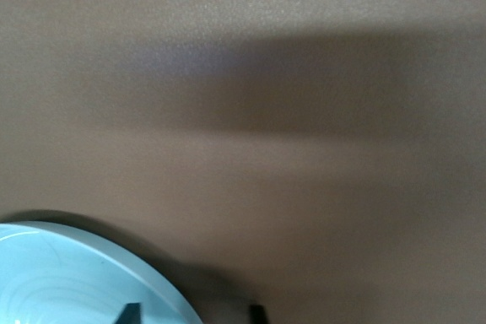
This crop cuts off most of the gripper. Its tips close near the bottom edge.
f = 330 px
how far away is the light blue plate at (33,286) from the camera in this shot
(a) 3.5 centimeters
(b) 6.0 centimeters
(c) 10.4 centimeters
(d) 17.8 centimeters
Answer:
(d)
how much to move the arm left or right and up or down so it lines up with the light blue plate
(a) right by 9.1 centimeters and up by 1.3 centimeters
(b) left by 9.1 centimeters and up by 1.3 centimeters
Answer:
(b)
